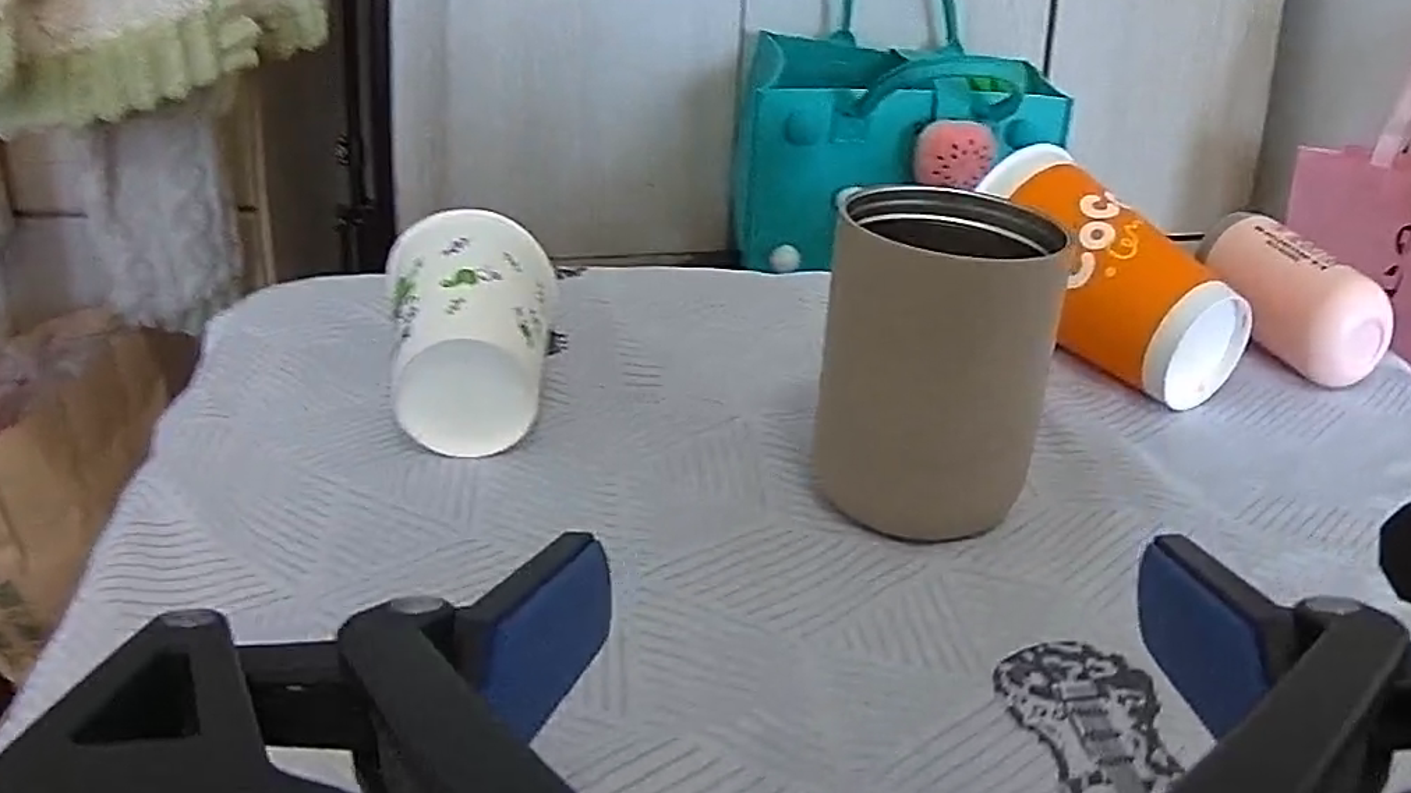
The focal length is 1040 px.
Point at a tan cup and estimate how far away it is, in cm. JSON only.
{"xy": [947, 286], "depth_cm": 30.6}
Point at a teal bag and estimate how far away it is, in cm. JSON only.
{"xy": [831, 116], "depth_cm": 87.7}
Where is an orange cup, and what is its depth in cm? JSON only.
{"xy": [1148, 311], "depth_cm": 44.5}
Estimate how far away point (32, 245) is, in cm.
96.1
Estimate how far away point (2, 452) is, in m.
0.674
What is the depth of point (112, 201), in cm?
81.2
